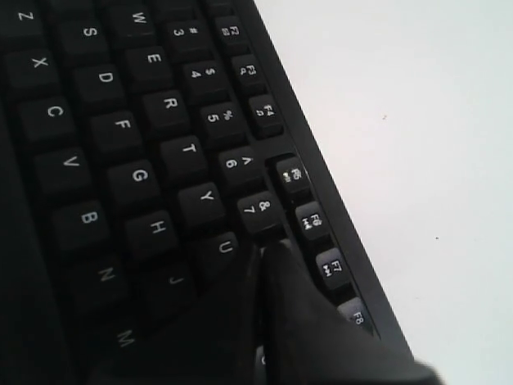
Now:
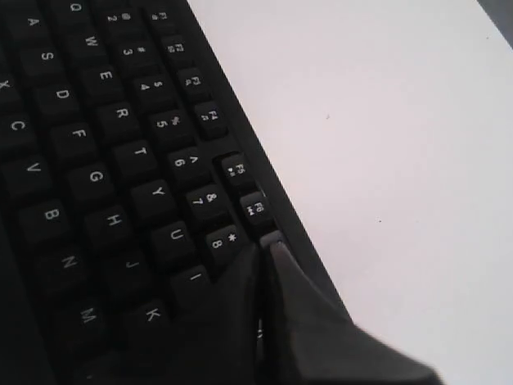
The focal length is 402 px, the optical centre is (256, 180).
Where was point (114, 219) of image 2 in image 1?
[158, 226]
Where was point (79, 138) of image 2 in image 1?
[123, 129]
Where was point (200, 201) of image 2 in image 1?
[252, 209]
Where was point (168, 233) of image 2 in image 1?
[217, 246]
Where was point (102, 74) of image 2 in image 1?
[150, 57]
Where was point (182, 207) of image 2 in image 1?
[231, 215]
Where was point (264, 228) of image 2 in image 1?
[321, 243]
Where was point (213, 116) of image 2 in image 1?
[269, 112]
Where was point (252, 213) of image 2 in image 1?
[308, 226]
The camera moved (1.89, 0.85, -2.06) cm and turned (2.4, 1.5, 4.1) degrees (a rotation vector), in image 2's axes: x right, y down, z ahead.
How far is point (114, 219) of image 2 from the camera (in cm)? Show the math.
In image 1: (158, 226)
Lens distortion: small
With the camera's turn undone = (158, 226) rotated by (-2.4, -1.5, -4.1) degrees = (150, 251)
Disparity in x = 150 - 114 = 36 px
Pixels from centre = 150 - 256 = -106 px
Depth = (focal length * move right - pixels from centre * move ahead) / disparity = (402 * 1.89 - (-106) * (-2.06)) / 36 = (759.78 - 218.36) / 36 = 541.42 / 36 = 15.0 cm
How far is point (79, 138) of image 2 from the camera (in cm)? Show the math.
In image 1: (123, 129)
Lens distortion: small
With the camera's turn undone = (123, 129) rotated by (-2.4, -1.5, -4.1) degrees = (109, 156)
Disparity in x = 109 - 79 = 30 px
Pixels from centre = 109 - 256 = -147 px
Depth = (focal length * move right - pixels from centre * move ahead) / disparity = (402 * 1.89 - (-147) * (-2.06)) / 30 = (759.78 - 302.82) / 30 = 456.96 / 30 = 15.2 cm
